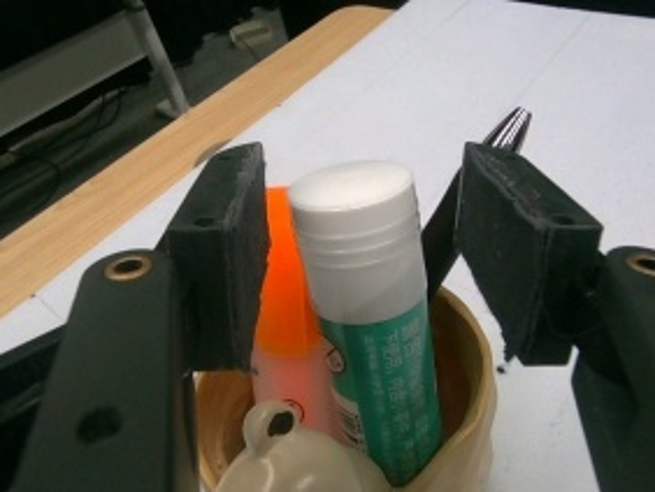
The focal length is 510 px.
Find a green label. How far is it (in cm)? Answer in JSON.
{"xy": [379, 360], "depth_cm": 10.3}
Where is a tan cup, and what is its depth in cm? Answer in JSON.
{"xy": [454, 474], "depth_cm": 11.0}
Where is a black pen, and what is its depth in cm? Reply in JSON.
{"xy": [505, 138], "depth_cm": 10.7}
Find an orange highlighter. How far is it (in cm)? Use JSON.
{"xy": [291, 374], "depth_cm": 11.1}
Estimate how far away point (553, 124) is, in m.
0.30
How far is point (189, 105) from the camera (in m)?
1.84
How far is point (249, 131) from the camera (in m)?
0.35
